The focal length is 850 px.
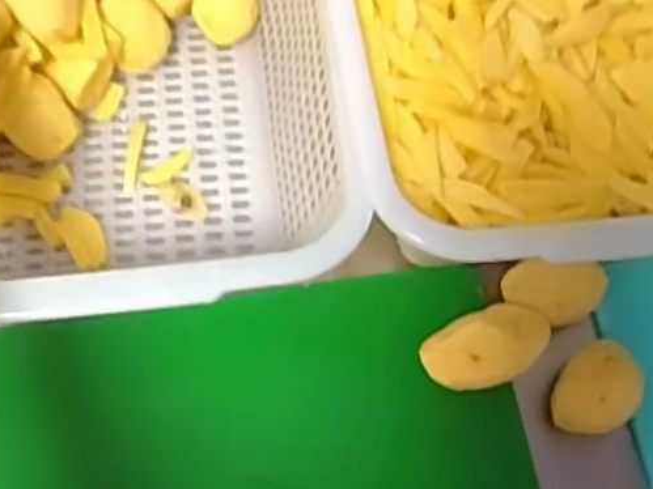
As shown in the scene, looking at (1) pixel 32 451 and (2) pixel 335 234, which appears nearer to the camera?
(2) pixel 335 234

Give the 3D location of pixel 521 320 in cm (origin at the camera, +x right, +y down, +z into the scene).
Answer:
(12.1, 4.7, 53.1)

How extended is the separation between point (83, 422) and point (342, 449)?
0.169 meters

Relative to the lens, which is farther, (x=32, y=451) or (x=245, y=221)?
(x=245, y=221)

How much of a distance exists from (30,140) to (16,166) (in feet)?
0.098

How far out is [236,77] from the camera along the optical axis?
2.126ft

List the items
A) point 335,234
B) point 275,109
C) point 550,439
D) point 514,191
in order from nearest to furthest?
point 335,234, point 514,191, point 550,439, point 275,109

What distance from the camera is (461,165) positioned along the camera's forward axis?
497mm

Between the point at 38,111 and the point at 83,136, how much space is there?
1.61 inches

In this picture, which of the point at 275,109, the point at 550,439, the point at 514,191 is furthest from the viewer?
the point at 275,109

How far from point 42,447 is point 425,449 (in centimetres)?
24.7

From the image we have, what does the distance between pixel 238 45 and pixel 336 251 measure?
0.269m

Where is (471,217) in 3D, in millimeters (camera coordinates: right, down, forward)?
(85, -16, 500)

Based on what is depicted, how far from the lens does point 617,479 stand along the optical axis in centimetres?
56.6

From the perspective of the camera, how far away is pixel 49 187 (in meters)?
0.588

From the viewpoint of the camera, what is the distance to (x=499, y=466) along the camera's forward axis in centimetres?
53.2

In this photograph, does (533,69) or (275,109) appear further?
(275,109)

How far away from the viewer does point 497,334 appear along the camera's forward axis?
527mm

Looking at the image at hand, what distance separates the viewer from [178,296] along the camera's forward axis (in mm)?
448

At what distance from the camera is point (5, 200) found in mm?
586

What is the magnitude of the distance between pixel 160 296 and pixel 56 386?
0.487 ft

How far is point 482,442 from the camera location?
53.5 centimetres

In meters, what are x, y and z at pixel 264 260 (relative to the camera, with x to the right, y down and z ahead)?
(-0.033, 0.009, 0.459)
